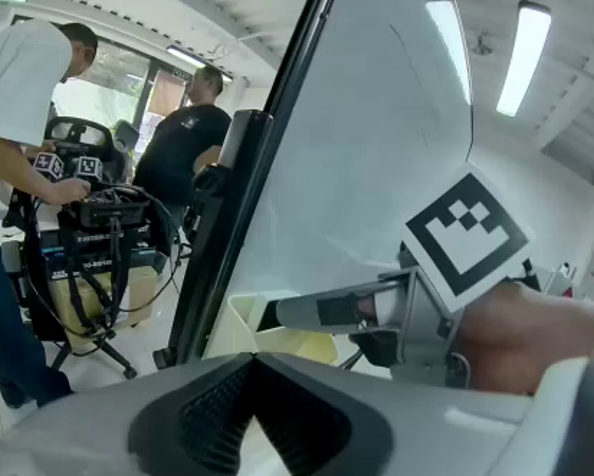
- What depth would a depth sensor at the camera report for the box at x=317, y=345, in mm? If it isn't there, say "not visible".
- 258 millimeters
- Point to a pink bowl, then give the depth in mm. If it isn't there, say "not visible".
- not visible
